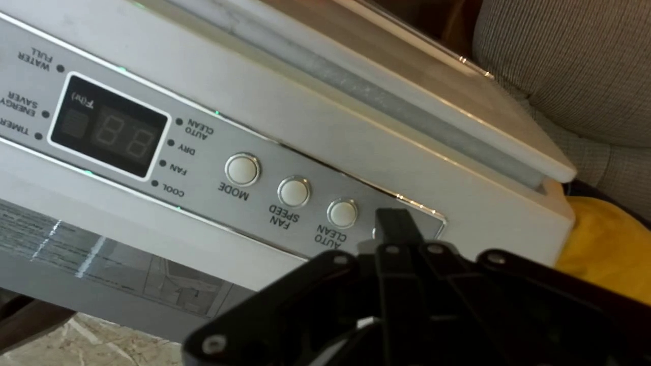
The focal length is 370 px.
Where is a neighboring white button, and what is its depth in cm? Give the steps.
Position in the image: (294, 191)
Edge pixels: (278, 193), (310, 191)
Apparent size = √((310 - 278)² + (193 - 191)²) = 32 px
True size ≈ 1.5 cm
Depth = focal length × true size / apparent size = 370 × 1.5 / 32 = 17.3 cm
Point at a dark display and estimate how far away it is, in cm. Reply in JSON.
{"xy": [109, 127], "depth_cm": 15.9}
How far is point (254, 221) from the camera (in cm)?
17.9
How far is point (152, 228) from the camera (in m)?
0.177
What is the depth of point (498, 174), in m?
0.191
